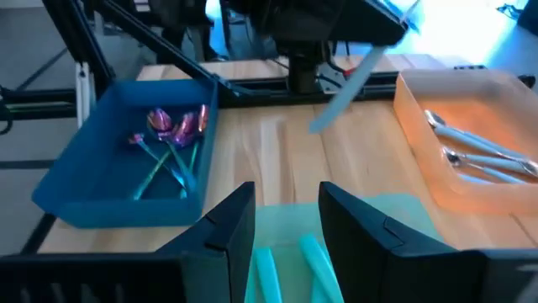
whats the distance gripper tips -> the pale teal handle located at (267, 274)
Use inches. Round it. 8
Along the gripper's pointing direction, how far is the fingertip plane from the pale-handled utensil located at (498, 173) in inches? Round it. 10
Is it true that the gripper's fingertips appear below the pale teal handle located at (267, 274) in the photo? no
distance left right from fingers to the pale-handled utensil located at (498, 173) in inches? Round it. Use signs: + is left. -12
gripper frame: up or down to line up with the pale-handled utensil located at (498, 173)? down
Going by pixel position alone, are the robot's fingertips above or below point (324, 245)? above
